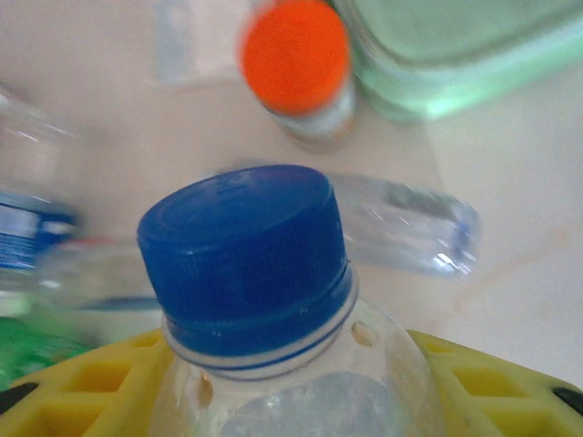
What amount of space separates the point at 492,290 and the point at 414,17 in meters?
0.182

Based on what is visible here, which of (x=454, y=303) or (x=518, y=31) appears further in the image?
(x=454, y=303)

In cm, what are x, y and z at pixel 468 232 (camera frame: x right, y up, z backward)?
(10.2, -0.8, -20.3)

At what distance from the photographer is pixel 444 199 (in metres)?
0.209

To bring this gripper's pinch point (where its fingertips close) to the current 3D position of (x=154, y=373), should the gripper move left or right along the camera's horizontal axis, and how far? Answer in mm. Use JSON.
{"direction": "left", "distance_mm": 27}

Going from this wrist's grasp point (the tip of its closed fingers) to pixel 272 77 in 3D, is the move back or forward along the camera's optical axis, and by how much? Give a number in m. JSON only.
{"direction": "forward", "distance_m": 0.070}

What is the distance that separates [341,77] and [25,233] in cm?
24.4

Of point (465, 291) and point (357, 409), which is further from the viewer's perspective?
point (465, 291)

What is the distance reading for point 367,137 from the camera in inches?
10.27

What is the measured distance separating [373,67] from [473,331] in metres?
0.188

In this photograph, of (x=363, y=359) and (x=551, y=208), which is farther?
(x=551, y=208)

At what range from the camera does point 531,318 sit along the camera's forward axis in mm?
239

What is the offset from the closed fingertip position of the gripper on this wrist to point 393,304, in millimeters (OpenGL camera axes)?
(73, -28, -162)

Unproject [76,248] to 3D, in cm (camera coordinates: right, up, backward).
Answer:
(-14.9, -2.1, -24.7)

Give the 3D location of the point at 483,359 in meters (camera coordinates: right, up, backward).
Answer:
(0.040, -0.029, -0.074)

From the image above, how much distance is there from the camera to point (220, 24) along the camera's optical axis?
0.913 feet

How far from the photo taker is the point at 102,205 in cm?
30.1

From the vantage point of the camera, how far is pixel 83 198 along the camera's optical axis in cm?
30.5

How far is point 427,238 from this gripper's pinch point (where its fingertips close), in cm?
13.9

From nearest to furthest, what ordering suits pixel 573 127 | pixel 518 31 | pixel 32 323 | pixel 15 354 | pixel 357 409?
pixel 357 409
pixel 518 31
pixel 573 127
pixel 15 354
pixel 32 323

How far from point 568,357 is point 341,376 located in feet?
0.836

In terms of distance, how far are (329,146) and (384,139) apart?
41 mm

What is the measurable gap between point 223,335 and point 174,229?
0.066 feet

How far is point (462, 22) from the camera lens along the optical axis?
0.164 metres

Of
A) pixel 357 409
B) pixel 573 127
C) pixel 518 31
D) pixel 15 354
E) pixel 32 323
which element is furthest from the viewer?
pixel 32 323

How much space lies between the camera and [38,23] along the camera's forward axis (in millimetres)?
316

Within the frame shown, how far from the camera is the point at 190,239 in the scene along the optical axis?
58mm
